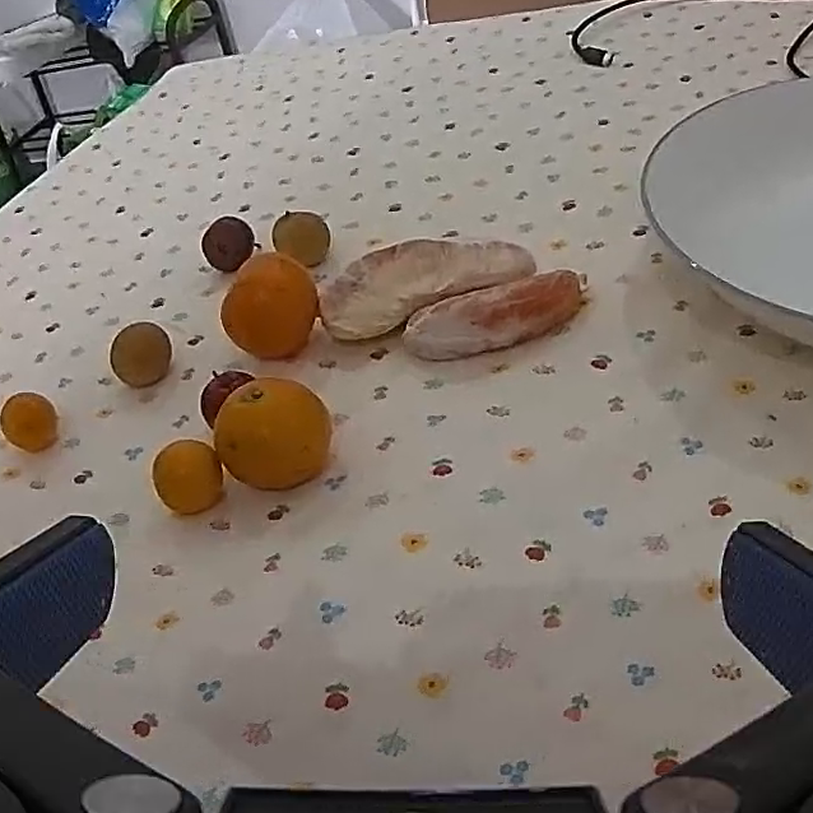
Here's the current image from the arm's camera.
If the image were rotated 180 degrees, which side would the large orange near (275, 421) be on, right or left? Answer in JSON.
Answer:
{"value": "right"}
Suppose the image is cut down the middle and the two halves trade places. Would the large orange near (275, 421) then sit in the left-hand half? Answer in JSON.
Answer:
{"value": "no"}
